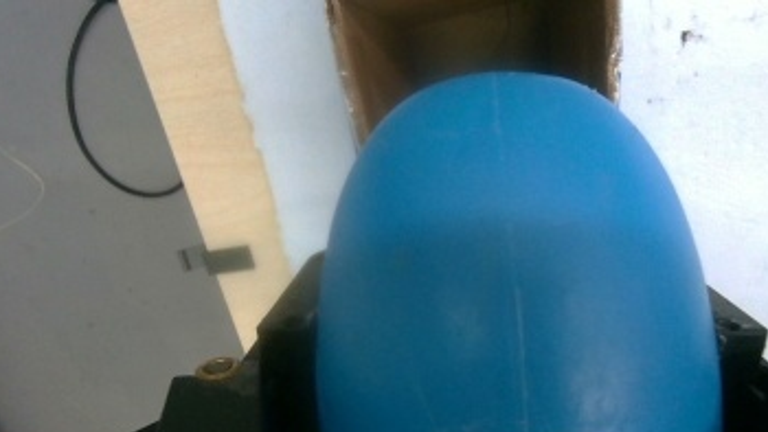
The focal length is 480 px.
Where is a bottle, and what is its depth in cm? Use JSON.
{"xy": [512, 273], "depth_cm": 6.6}
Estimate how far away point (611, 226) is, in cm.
7.0
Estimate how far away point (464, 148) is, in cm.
7.6
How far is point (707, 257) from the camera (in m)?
0.352
